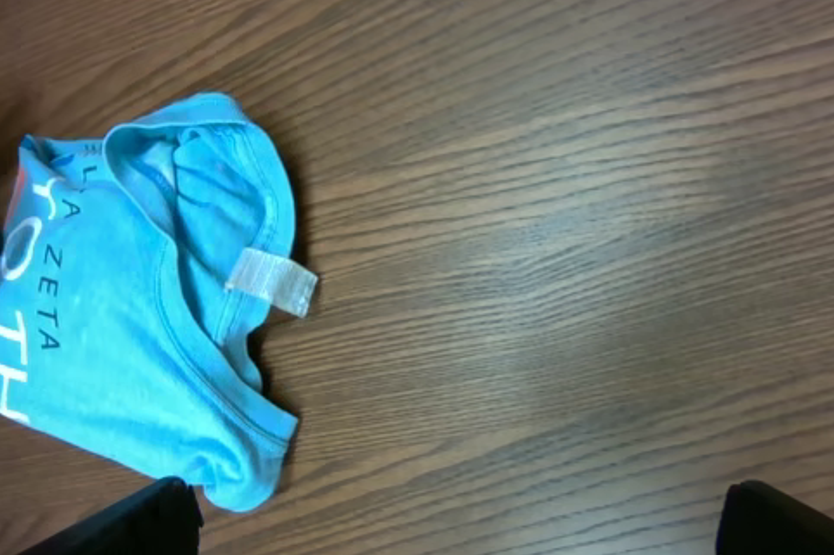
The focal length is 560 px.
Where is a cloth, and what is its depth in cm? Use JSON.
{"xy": [120, 369], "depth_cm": 30.3}
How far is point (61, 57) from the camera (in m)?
0.38
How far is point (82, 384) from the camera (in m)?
0.31
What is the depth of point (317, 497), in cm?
34.2
